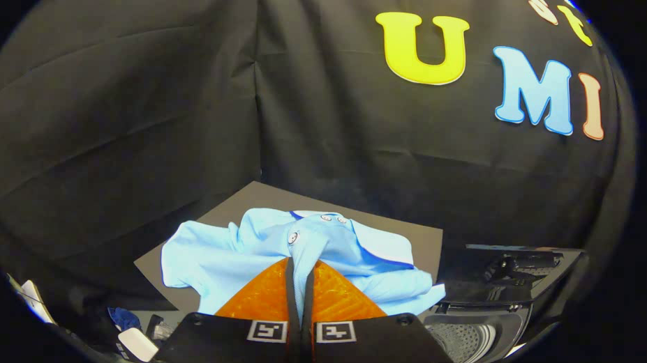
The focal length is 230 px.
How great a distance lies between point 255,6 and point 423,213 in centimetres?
123.8

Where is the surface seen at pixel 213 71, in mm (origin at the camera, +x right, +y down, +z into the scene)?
(-402, -465, 678)

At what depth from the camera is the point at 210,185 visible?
835 mm

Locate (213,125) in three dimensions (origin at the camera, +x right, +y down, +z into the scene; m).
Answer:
(-0.412, -0.238, 0.762)

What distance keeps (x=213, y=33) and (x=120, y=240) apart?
98.3 centimetres

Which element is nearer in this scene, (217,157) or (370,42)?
(370,42)

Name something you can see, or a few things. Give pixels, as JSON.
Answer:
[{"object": "dark mat", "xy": [412, 237]}, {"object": "open washing machine", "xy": [481, 328]}, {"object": "light blue shirt", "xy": [244, 251]}]

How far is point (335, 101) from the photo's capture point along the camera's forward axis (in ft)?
2.656

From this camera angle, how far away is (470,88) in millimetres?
611

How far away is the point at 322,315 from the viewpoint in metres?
0.084

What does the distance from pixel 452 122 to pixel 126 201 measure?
1212mm

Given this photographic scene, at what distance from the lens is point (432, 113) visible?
71.8cm

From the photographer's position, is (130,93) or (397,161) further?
(397,161)

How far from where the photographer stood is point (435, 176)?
2.633 ft

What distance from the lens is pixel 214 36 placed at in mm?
613

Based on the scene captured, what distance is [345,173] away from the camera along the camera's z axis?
930mm

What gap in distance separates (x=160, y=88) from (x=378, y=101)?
0.778 metres

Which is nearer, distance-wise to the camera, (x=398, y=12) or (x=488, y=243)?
(x=398, y=12)
